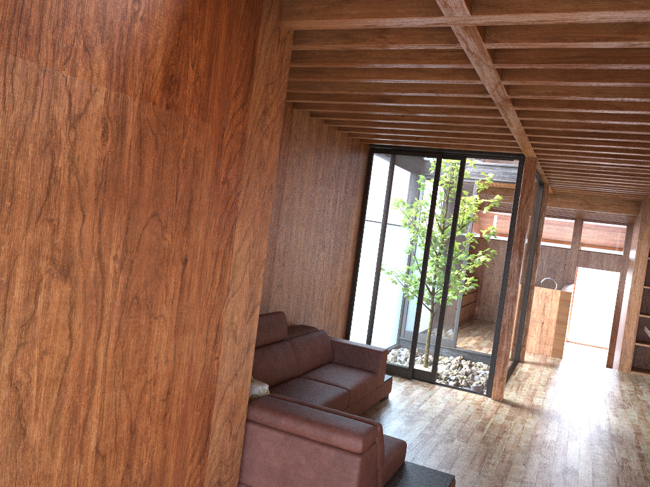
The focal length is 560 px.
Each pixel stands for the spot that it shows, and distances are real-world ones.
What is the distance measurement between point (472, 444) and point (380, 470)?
1561mm

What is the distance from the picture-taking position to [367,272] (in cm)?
586

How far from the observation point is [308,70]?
11.0 ft

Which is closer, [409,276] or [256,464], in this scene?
[256,464]

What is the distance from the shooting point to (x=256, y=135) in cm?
237

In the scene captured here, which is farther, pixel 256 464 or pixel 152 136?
pixel 256 464

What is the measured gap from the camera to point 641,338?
772 centimetres

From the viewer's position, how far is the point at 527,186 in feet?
17.1

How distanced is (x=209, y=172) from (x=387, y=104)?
196 cm

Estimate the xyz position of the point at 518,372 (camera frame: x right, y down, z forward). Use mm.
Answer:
(2156, 1475, 6591)

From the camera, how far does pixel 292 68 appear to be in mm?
3388

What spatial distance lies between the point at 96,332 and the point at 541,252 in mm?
9645

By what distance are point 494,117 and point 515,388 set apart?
323 centimetres

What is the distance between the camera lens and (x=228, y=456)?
2514 millimetres

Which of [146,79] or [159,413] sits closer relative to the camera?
[146,79]

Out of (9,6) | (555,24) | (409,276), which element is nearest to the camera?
(9,6)

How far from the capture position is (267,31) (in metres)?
2.35

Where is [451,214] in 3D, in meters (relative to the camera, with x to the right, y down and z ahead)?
(1.16, -0.32, 5.56)

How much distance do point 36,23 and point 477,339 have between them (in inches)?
310

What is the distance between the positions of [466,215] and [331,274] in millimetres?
2134

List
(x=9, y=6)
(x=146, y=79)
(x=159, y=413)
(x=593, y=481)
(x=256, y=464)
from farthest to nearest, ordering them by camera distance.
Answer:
(x=593, y=481)
(x=256, y=464)
(x=159, y=413)
(x=146, y=79)
(x=9, y=6)

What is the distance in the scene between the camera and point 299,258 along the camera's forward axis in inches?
187

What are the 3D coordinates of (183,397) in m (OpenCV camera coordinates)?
(-0.58, 0.58, 2.16)
